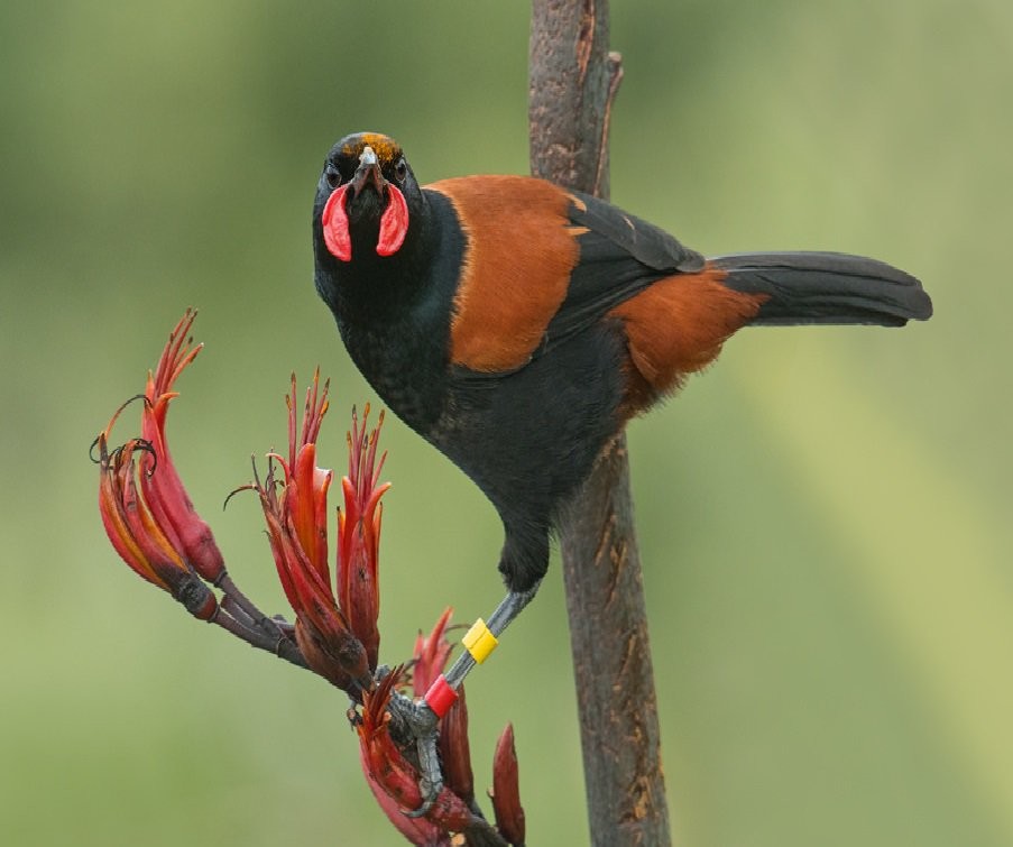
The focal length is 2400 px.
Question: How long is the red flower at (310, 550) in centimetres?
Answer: Along its longest axis, the red flower at (310, 550) measures 9.7 cm.

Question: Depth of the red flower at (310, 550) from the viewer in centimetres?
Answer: The distance between the lens and the red flower at (310, 550) is 75.4 cm.

